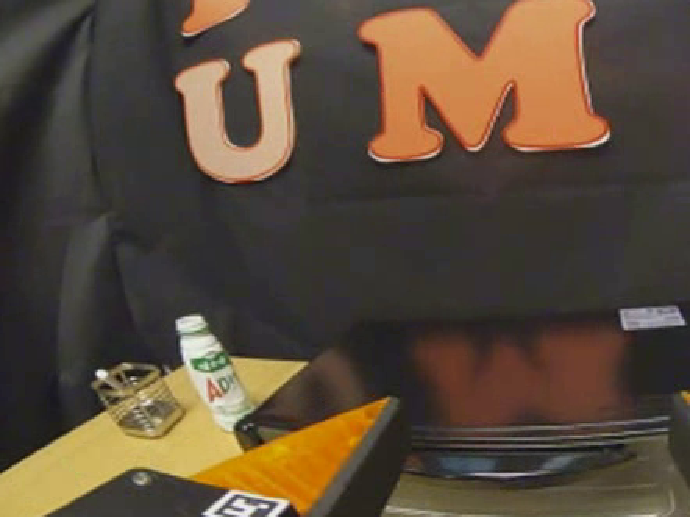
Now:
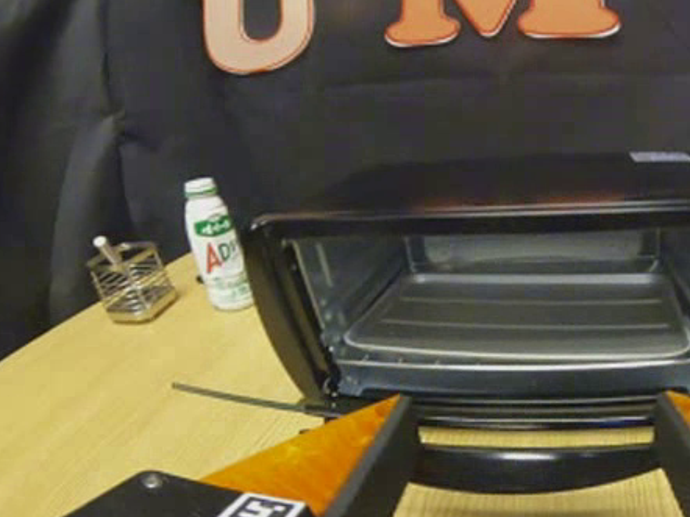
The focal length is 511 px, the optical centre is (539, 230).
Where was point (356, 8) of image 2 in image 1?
[337, 116]
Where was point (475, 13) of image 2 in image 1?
[458, 124]
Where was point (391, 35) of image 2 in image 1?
[374, 149]
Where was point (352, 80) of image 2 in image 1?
[340, 196]
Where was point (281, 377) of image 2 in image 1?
out of view
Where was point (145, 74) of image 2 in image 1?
[134, 175]
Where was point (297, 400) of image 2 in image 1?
out of view
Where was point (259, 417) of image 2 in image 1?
out of view
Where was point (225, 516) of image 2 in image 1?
on the gripper
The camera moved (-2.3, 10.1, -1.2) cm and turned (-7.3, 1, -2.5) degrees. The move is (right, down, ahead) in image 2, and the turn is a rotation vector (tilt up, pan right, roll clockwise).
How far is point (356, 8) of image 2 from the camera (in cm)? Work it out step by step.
Match in image 1: (337, 116)
Lens distortion: too large to triangulate
Depth by eye: about 70.9 cm
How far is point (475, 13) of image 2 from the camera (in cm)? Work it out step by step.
Match in image 1: (458, 124)
Lens distortion: too large to triangulate
Depth by eye: about 70.8 cm
